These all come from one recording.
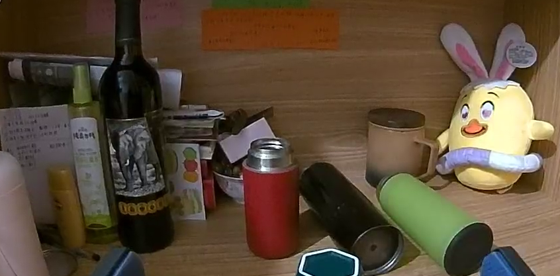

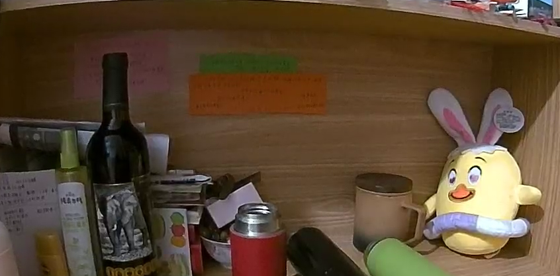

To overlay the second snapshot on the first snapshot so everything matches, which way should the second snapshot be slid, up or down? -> up
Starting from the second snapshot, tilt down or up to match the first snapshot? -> down
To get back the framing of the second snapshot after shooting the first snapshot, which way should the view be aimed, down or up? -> up
